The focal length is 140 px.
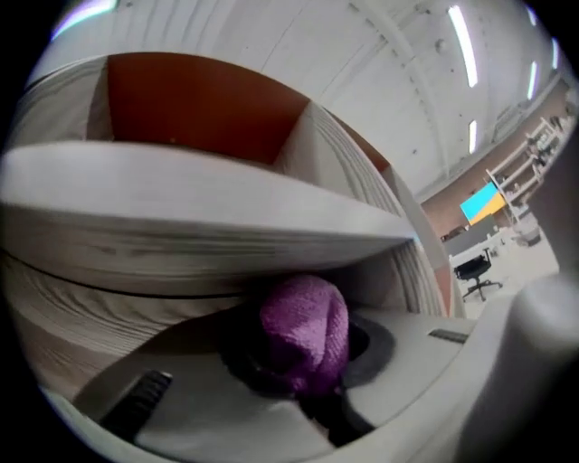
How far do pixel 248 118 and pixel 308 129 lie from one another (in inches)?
3.91

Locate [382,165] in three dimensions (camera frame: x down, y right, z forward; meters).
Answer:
(-0.155, 0.209, 0.273)

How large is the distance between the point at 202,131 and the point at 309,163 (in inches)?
6.99

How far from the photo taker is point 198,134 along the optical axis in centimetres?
16.1

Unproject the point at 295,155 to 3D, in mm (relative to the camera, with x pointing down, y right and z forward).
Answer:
(-96, 2, 165)

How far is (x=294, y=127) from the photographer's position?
7.15 inches

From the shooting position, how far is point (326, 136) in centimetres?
12.3

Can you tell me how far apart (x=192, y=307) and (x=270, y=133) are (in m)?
0.248

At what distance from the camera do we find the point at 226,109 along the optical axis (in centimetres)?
14.5

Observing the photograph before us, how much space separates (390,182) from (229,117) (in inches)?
13.71

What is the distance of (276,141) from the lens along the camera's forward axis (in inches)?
8.04

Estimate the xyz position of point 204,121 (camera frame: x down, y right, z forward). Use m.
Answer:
(-0.161, -0.133, 0.148)

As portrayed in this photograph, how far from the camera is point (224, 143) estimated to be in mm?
188

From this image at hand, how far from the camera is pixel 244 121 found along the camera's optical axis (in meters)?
0.168

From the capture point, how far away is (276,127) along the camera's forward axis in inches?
7.25

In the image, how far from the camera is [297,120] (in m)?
0.176
